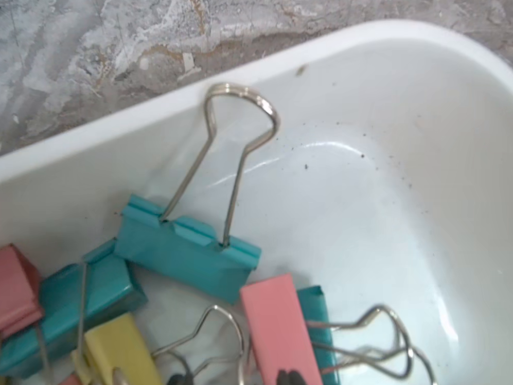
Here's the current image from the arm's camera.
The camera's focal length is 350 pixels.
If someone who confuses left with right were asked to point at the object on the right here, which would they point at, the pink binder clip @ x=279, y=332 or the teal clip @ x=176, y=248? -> the teal clip
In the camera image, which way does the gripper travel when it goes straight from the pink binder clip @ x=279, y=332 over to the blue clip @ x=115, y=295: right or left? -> left
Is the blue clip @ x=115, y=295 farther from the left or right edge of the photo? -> right
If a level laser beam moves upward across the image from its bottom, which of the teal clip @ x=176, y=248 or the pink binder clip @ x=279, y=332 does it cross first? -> the pink binder clip
